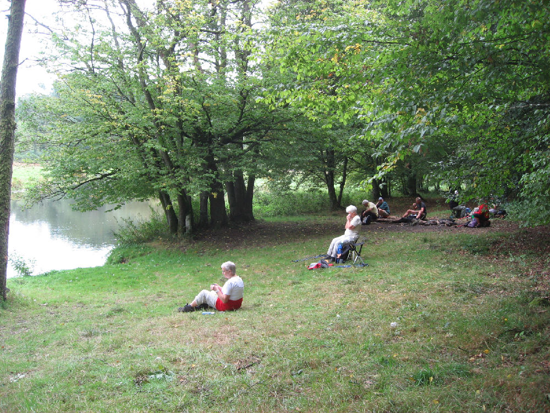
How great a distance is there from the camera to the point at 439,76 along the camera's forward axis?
4281mm

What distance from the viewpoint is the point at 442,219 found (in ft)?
43.7

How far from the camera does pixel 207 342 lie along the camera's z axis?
177 inches

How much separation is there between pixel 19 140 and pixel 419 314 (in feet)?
46.4

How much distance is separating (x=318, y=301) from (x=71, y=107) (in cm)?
1049

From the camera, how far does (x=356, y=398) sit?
3.07 metres

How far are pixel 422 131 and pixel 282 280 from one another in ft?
18.5

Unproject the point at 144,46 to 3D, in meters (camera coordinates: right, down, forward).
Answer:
(-4.00, -4.91, 11.66)

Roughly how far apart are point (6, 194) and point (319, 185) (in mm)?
16625

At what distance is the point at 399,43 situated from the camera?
4203mm

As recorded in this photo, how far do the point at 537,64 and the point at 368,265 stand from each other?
547 centimetres

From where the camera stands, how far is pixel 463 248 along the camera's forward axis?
9.12 meters

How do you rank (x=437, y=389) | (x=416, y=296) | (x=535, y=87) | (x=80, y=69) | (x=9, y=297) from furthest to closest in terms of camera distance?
(x=80, y=69) → (x=9, y=297) → (x=416, y=296) → (x=535, y=87) → (x=437, y=389)

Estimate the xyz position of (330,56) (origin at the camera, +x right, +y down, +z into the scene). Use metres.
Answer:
(0.75, -2.01, 5.09)

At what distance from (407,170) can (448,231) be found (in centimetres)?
875

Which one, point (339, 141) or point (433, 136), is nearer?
point (433, 136)

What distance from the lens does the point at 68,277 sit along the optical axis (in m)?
11.5

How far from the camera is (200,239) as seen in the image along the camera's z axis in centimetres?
1452

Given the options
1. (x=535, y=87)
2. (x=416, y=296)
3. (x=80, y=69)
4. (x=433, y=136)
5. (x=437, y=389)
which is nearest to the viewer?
(x=437, y=389)

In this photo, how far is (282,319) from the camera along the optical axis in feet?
17.5

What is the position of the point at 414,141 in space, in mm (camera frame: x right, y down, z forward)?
(1447, -670, 3938)

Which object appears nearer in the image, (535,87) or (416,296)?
(535,87)
